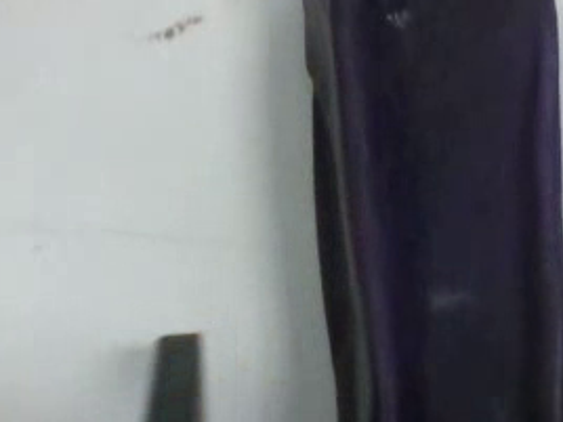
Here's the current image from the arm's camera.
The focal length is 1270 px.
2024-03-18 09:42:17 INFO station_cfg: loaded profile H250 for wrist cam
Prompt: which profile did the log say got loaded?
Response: Profile H250

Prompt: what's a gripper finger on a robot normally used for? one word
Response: Grasping

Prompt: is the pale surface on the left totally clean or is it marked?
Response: It's marked, with a dark smudge near the top and a faint line lower down.

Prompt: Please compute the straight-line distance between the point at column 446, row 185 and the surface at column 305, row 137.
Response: 3.3 centimeters.

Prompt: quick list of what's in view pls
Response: A long glossy dark purple object, a pale marked surface, and a blurry dark tip at the bottom edge.

